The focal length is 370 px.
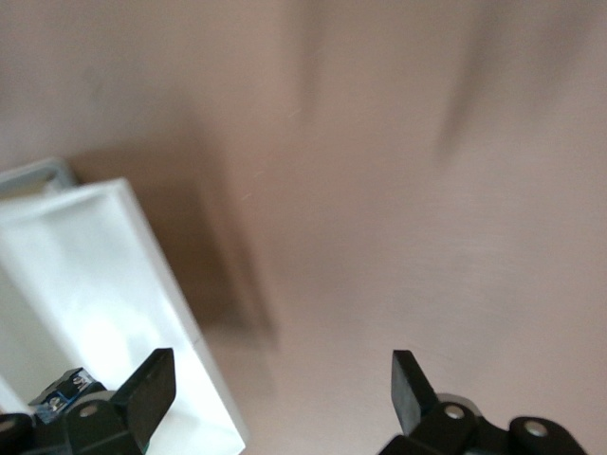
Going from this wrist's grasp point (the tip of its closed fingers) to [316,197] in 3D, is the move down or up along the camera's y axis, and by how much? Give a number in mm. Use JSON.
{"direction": "up", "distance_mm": 88}

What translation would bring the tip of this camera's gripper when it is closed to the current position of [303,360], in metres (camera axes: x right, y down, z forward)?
(0.008, 0.070, 0.212)

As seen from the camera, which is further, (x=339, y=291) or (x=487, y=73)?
(x=339, y=291)

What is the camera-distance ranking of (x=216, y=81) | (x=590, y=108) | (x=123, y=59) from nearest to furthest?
1. (x=590, y=108)
2. (x=216, y=81)
3. (x=123, y=59)

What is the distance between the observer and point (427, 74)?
21.4 cm

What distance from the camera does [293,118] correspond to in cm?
26.1

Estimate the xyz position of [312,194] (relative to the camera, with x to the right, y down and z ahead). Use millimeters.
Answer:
(5, -28, 283)

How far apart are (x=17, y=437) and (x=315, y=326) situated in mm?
269

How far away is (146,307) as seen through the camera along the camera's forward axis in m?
0.31

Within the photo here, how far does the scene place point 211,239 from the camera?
35.1 cm

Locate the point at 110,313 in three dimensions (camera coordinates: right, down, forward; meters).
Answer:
(-0.183, 0.076, 0.341)

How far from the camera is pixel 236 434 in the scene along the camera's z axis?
0.34 metres

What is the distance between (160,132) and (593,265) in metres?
0.33

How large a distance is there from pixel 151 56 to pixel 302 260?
202mm

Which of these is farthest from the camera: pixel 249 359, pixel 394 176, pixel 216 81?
pixel 249 359

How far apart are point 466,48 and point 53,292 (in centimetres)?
40.9

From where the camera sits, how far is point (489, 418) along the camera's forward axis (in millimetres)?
312

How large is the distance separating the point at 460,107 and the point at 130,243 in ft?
0.81

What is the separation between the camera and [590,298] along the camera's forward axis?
0.23 meters

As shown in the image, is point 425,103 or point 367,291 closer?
point 425,103

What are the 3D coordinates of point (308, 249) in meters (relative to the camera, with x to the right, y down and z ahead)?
(0.002, 0.015, 0.308)

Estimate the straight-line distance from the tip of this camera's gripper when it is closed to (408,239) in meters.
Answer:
0.14

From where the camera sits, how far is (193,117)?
0.967 ft

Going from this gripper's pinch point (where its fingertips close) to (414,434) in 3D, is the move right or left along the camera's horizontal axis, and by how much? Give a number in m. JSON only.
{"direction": "right", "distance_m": 0.037}

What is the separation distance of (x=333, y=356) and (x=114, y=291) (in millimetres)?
210

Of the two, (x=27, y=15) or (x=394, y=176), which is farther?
(x=27, y=15)

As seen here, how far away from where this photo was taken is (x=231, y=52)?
25.7cm
